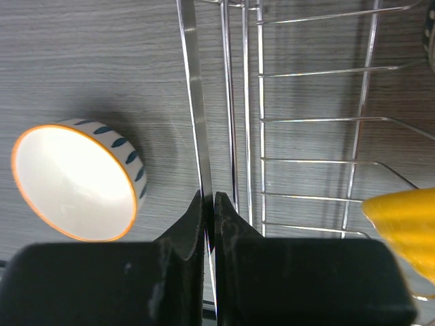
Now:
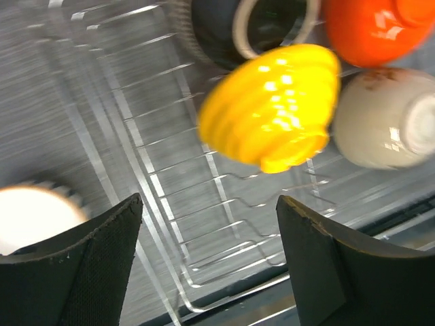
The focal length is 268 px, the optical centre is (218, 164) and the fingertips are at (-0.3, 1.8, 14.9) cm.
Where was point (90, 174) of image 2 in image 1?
[164, 138]
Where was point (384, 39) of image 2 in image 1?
out of view
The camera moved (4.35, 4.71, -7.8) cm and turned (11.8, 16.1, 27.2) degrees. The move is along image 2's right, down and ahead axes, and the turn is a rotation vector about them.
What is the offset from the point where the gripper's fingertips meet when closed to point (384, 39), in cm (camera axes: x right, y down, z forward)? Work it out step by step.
Same point in image 1: out of view, so can't triangulate
Depth by eye ≈ 24.5 cm
Right of the camera ≈ 15.4 cm
Down from the camera ≈ -11.7 cm
Offset = (right, down, depth) - fingertips = (15.4, -11.7, 24.5) - (-0.3, 1.8, 14.9) = (15.7, -13.5, 9.6) cm
Would closing now pinch that exact spot? no
